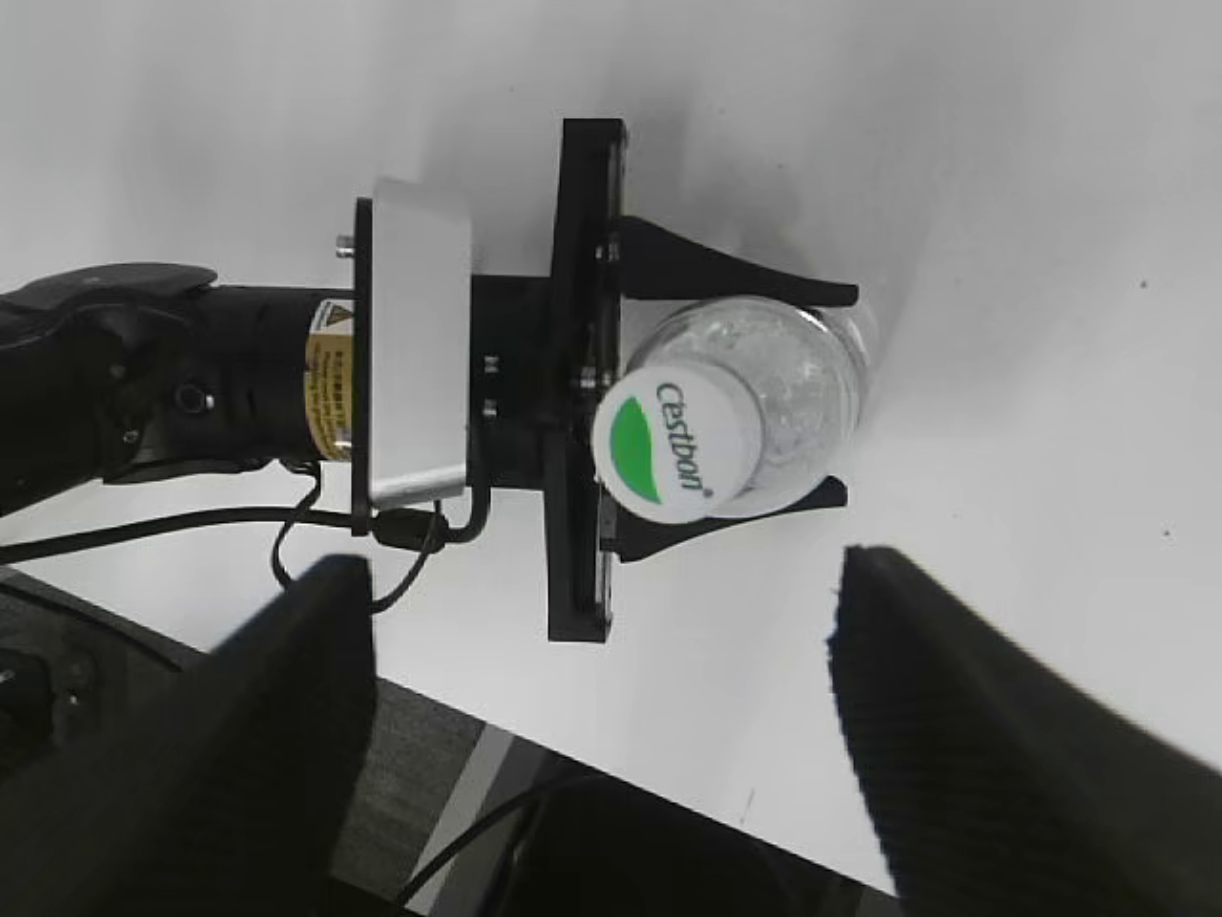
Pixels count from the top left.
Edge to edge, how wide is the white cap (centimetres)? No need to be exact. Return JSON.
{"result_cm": 3}

